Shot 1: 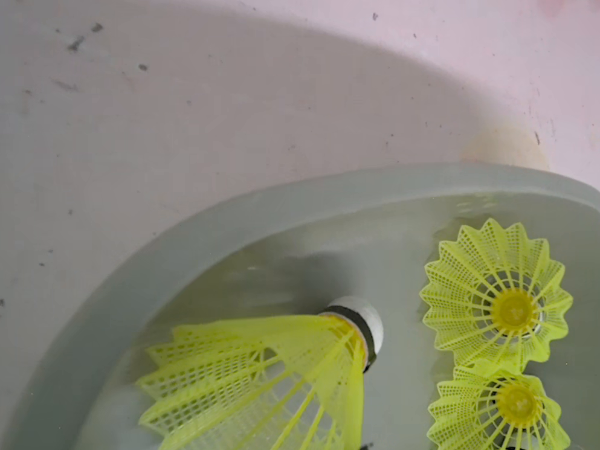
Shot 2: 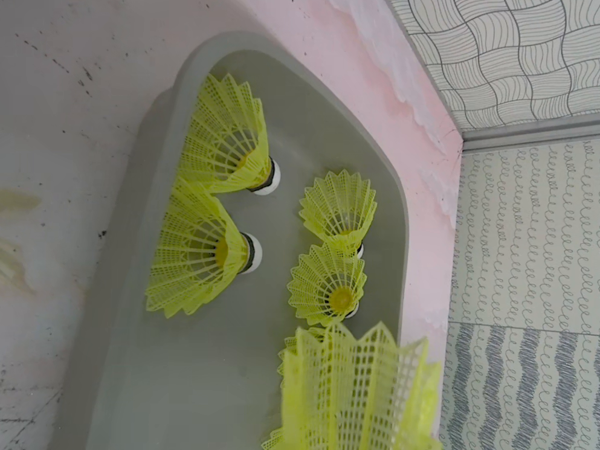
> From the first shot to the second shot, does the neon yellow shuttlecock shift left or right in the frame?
left
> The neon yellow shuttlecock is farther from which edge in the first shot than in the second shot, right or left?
left
